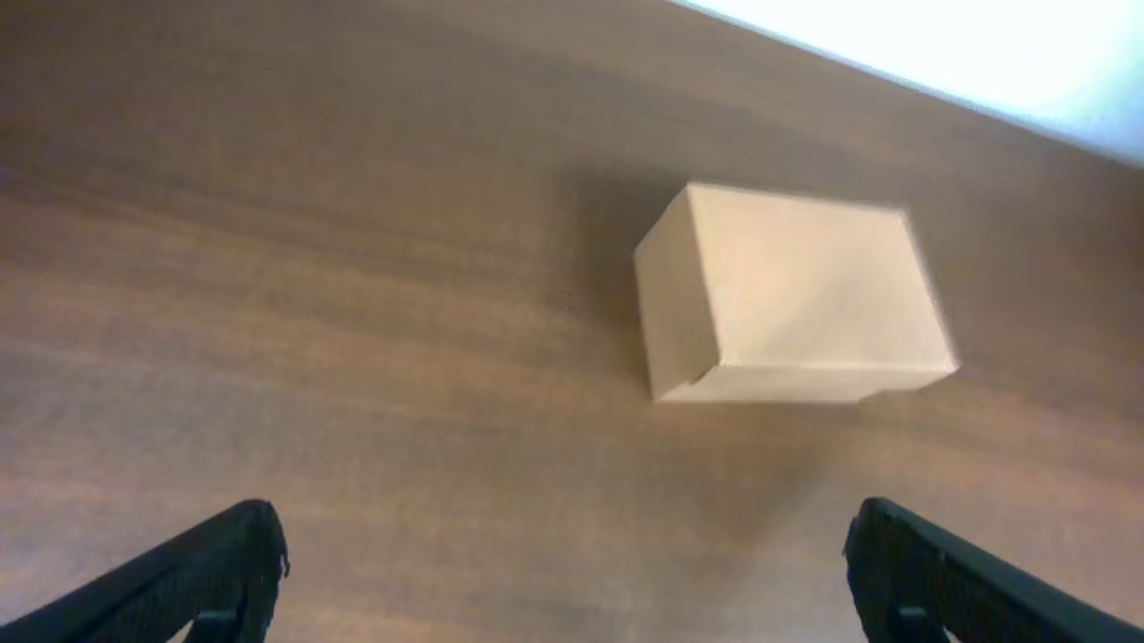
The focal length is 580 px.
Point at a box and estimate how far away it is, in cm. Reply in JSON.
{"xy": [792, 311], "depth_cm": 39.0}
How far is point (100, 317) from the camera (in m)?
0.359
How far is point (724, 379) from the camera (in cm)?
39.4
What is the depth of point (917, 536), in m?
0.078
